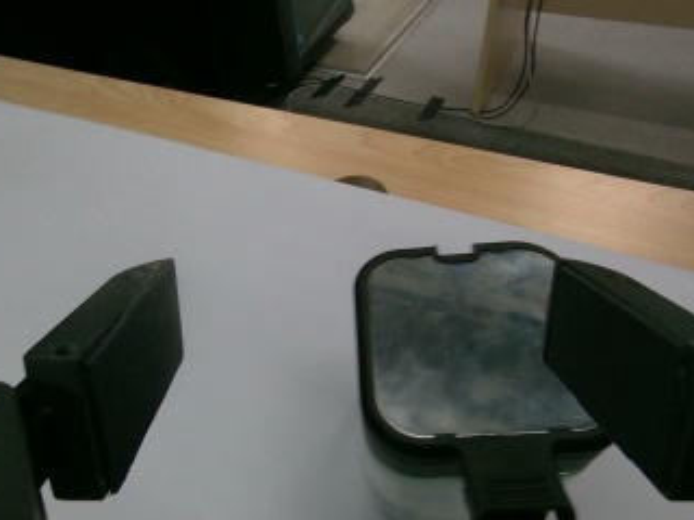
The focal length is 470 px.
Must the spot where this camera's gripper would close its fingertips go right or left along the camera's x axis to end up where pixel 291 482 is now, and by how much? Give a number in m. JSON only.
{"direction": "left", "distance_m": 0.028}

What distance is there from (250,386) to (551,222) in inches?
8.91

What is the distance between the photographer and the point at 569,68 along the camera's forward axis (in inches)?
68.04

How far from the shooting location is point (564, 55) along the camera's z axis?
1.79 metres

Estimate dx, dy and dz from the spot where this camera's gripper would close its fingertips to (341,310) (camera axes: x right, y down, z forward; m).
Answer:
(-0.007, 0.022, 0.149)

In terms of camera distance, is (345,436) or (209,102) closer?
(345,436)

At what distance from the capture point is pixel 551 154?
141.5 centimetres

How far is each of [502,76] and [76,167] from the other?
1.67m

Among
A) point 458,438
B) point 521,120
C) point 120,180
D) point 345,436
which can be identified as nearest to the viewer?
point 458,438

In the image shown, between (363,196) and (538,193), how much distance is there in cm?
12.8

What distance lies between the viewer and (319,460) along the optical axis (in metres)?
0.21

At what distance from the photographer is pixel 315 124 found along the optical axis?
0.42m

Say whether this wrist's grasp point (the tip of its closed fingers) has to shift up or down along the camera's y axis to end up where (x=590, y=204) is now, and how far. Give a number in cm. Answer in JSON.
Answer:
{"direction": "up", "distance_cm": 4.5}

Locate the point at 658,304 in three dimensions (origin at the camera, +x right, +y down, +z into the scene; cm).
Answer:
(5.1, 0.7, 7.9)

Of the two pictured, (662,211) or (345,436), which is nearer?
(345,436)

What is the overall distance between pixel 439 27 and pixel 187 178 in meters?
1.96

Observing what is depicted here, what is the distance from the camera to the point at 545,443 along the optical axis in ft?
0.41

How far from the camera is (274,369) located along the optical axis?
240mm

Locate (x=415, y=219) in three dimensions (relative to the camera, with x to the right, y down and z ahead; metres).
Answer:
(0.043, -0.026, 0.306)

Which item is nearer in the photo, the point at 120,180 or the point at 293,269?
the point at 293,269

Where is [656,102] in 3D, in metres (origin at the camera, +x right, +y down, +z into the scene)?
(1.001, -0.511, 1.569)

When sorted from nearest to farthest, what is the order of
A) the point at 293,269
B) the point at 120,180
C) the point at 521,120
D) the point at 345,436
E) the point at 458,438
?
1. the point at 458,438
2. the point at 345,436
3. the point at 293,269
4. the point at 120,180
5. the point at 521,120

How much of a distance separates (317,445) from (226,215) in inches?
6.70

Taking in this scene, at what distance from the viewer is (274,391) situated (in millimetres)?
233

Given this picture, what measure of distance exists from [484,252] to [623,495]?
120 mm

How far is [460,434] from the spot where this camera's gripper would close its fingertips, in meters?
0.05

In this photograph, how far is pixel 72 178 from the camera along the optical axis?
35.8cm
